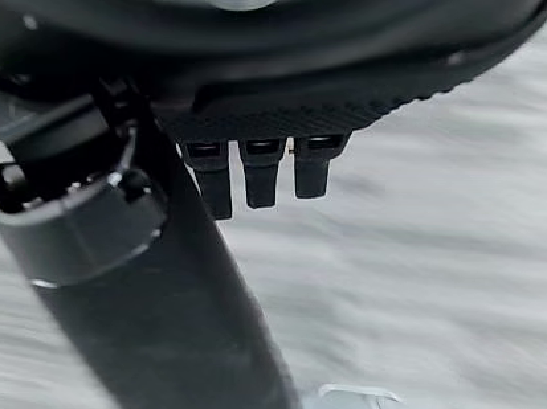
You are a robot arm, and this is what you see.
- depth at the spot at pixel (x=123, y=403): 3.0 in
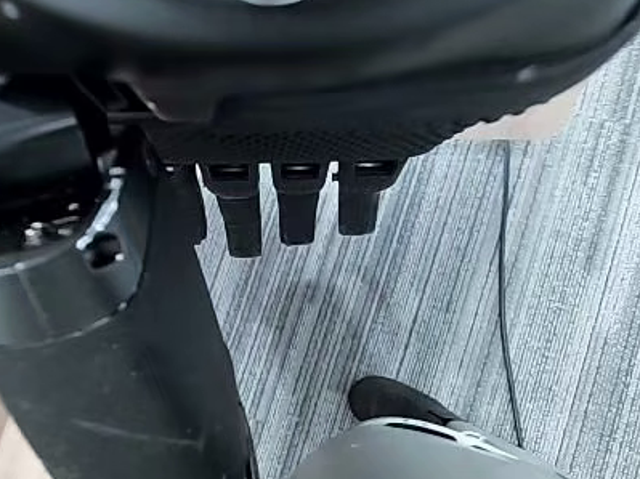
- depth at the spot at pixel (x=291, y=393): 20.6 in
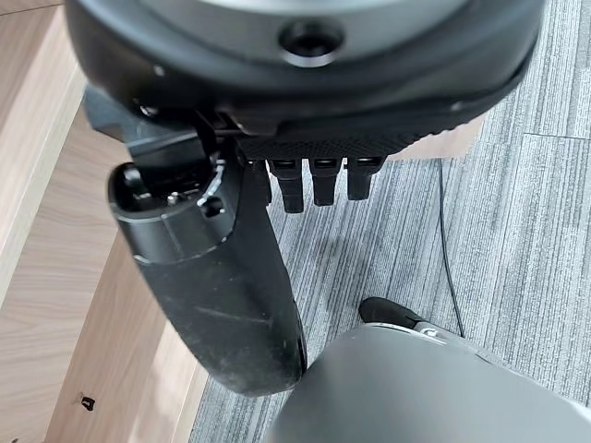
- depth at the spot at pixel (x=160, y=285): 2.3 in
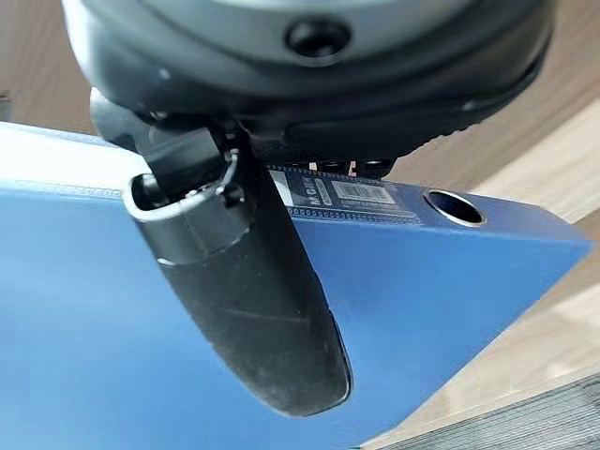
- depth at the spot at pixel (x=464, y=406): 19.1 in
